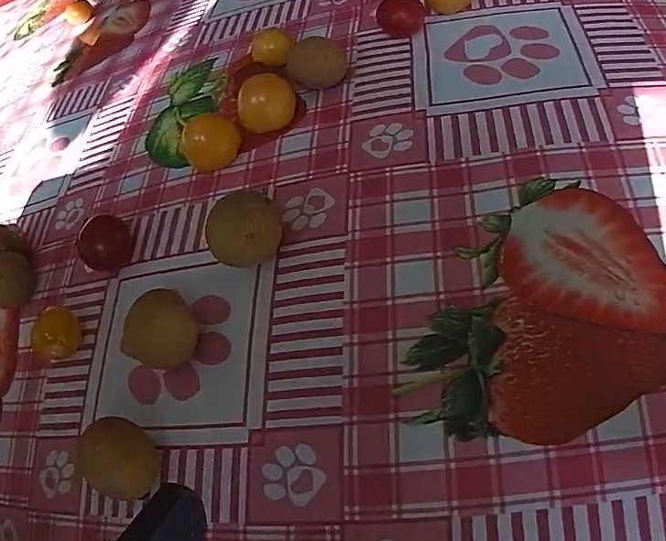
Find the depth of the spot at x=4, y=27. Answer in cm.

49.3 centimeters

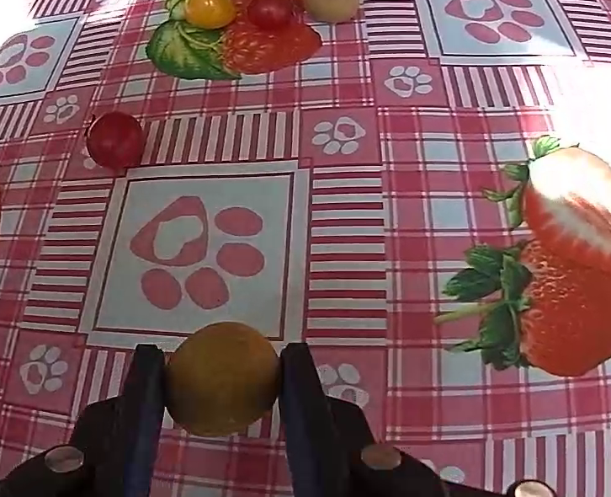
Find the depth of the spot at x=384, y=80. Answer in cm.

20.1 centimeters

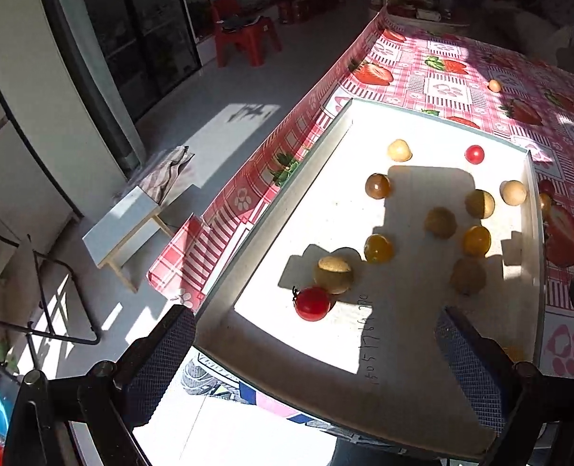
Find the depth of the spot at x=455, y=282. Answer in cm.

17.8 centimeters

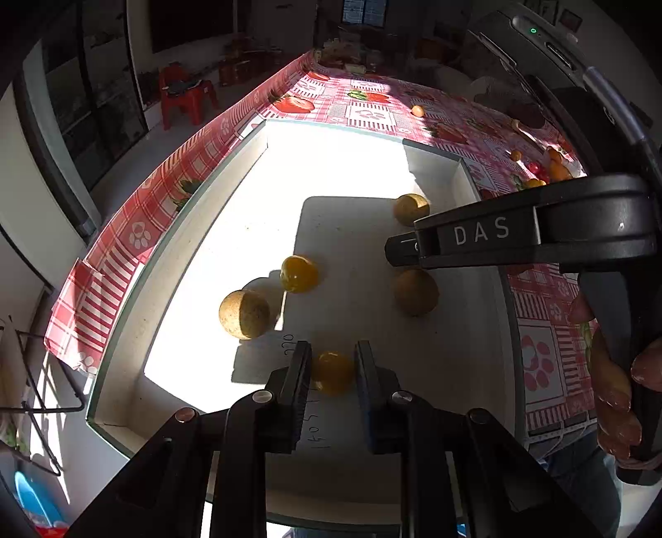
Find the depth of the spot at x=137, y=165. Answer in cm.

114.8 centimeters

